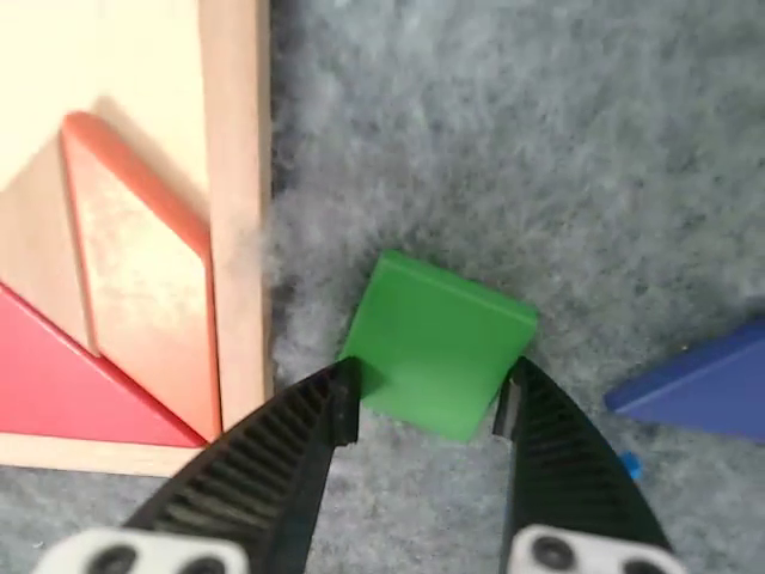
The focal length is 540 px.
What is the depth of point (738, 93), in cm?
10.0
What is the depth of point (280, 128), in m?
0.104
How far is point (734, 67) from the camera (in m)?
0.098
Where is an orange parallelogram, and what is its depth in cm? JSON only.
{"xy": [138, 276], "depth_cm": 11.1}
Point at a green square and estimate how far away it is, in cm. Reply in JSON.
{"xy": [435, 340], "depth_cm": 11.7}
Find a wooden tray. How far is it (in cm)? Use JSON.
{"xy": [233, 181], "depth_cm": 10.2}
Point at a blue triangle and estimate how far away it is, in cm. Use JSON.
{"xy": [699, 383], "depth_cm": 11.6}
